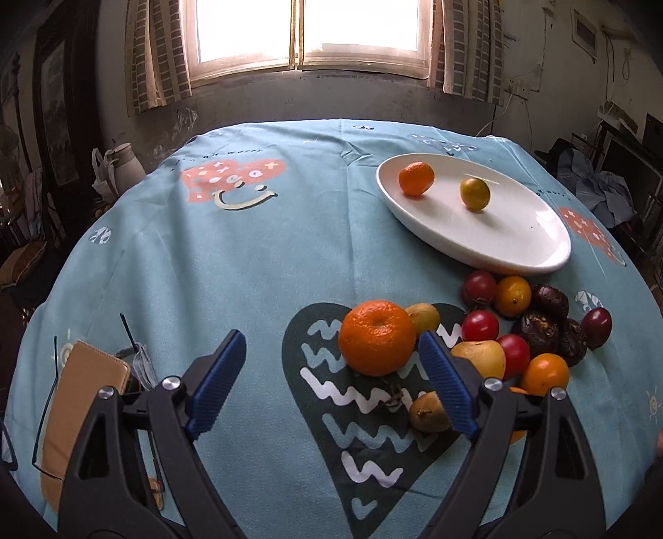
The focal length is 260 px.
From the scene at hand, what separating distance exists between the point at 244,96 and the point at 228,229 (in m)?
0.96

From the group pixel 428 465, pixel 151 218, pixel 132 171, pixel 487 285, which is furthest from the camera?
pixel 132 171

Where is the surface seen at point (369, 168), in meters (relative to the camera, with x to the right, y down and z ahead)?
(0.054, -0.134, 0.341)

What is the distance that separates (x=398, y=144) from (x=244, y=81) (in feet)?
2.75

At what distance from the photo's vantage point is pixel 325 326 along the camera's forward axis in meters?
0.17

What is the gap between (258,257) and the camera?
21.2 cm

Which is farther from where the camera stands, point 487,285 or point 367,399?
point 487,285

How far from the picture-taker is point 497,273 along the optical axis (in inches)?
7.03

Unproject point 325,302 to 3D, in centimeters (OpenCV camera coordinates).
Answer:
(-0.4, 2.8, 18.4)

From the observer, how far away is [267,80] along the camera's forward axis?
82.7 cm

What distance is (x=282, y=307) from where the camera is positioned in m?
0.18

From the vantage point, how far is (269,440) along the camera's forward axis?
11.1cm

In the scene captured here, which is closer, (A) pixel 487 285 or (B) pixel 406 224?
(A) pixel 487 285

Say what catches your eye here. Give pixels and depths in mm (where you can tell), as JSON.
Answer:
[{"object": "yellow-green citrus", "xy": [475, 193], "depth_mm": 260}, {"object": "small orange mandarin", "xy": [415, 178], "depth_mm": 276}, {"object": "tan wallet", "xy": [79, 398]}, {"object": "light blue printed cloth", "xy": [249, 257], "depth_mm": 211}, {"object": "white plate", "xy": [522, 232], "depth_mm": 249}, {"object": "white jug", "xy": [122, 166], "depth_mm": 610}]

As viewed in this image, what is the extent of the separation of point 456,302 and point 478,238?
9.6cm

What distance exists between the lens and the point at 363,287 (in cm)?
19.6

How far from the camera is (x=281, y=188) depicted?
291mm

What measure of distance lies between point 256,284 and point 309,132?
38.9 centimetres
